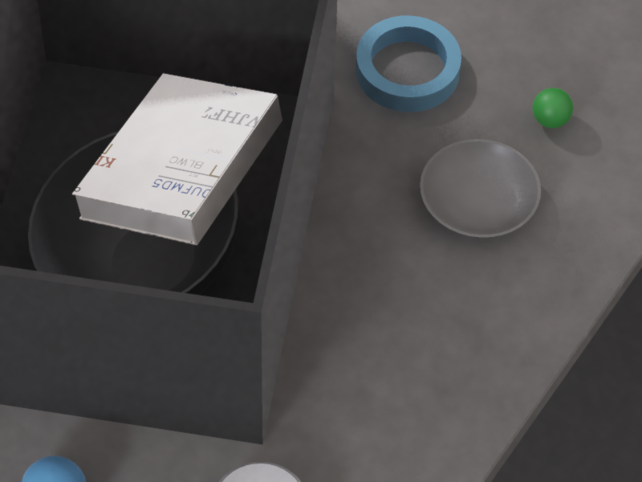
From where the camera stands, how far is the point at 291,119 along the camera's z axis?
2.10 meters

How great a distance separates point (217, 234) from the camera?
1967 millimetres

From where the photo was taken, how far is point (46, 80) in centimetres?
211.8

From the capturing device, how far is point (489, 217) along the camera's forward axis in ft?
6.67

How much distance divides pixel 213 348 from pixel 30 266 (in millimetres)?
296

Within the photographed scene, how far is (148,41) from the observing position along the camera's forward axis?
2079mm

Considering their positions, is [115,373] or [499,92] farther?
[499,92]

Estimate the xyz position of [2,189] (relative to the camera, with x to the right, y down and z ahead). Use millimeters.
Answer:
(-304, -49, 2023)

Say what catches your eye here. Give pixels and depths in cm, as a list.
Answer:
- book [178,158]: 188.3 cm

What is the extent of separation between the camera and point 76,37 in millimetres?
2093

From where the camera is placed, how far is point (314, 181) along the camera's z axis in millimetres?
2040

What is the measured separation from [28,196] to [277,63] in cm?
27.4

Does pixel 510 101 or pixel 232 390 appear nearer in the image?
pixel 232 390

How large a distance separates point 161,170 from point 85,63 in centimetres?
29.2

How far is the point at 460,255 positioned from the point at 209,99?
11.17 inches

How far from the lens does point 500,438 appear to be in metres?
1.90

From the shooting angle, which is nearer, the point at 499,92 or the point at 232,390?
the point at 232,390

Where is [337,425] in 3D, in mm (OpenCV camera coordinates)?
(15, 166, 1905)
